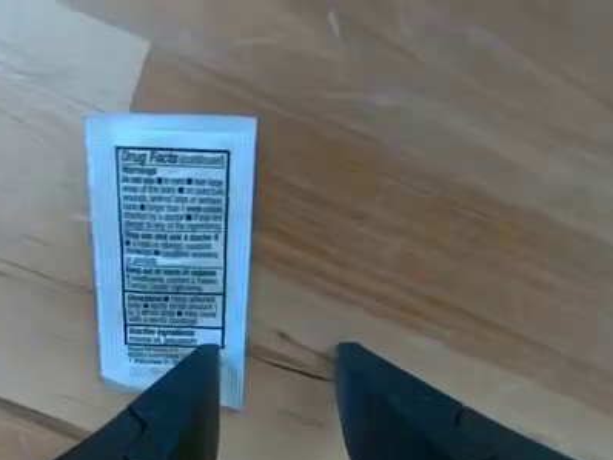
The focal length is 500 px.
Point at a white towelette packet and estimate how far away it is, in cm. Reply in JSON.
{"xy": [171, 162], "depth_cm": 8.8}
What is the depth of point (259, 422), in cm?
10.8
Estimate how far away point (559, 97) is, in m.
0.08
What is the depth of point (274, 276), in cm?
9.6
